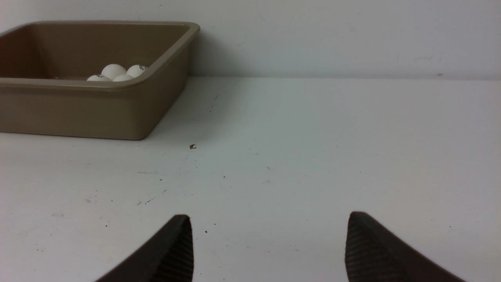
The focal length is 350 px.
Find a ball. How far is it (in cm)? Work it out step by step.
Position in the image: (114, 69)
Edge pixels: (104, 75), (122, 66)
Apparent size = √((122 − 104)² + (75 − 66)²) = 20 px
Real size ≈ 3.0 cm
Depth = focal length × real size ÷ apparent size = 350 × 3.0 ÷ 20 = 52.5 cm
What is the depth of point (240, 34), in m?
0.562
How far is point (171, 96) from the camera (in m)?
0.505
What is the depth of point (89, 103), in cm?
40.1
